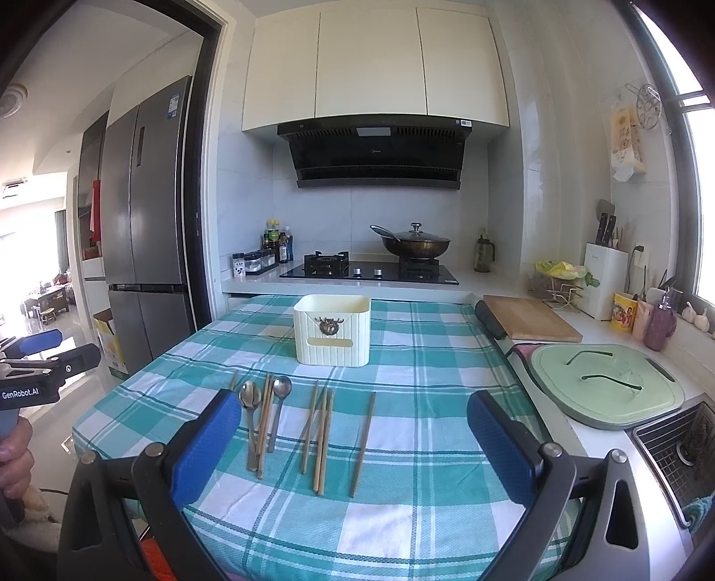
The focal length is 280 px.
Please tell me the depth of the spot at pixel [515, 113] as seen from the camera. Measure in meters.
0.782 m
Distance of the spot at pixel [170, 453] relative to the spot at pixel [515, 113], in meters?
1.351 m
Find the depth of the spot at pixel [250, 291]. Measure in meters.
1.097 m
